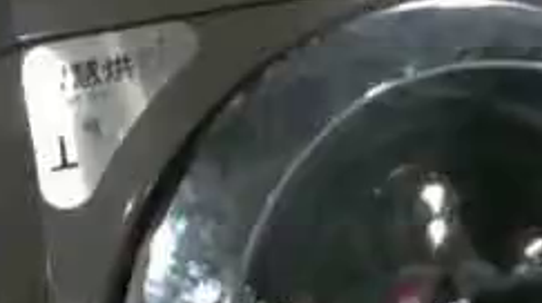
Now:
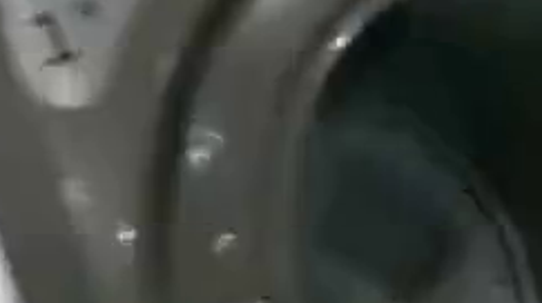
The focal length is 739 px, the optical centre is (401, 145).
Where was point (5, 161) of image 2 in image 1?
[9, 246]
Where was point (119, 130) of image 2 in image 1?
[99, 231]
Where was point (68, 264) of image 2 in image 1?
out of view
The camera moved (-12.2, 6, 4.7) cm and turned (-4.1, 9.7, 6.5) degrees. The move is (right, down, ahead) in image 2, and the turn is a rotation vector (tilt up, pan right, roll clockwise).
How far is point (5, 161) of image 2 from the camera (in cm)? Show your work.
Match in image 1: (9, 246)
Lens distortion: small
With the camera's turn undone = (9, 246) rotated by (4.1, -9.7, -6.5) degrees = (-150, 257)
Parallax in x = -150 − 5 = -155 px
Pixels from centre = -150 − 401 = -551 px
Depth = (focal length × move right − pixels from centre × move ahead) ÷ parallax = (739 × (-12.2) − (-551) × 4.7) ÷ (-155) = (-9015.8 − (-2589.7)) ÷ (-155) = -6426.1 ÷ (-155) = 41.5 cm
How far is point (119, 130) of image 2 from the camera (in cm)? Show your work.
Match in image 1: (99, 231)
Lens distortion: small
With the camera's turn undone = (99, 231) rotated by (4.1, -9.7, -6.5) degrees = (-46, 227)
Parallax in x = -46 − 119 = -165 px
Pixels from centre = -46 − 401 = -447 px
Depth = (focal length × move right − pixels from centre × move ahead) ÷ parallax = (739 × (-12.2) − (-447) × 4.7) ÷ (-165) = (-9015.8 − (-2100.9)) ÷ (-165) = -6914.9 ÷ (-165) = 41.9 cm
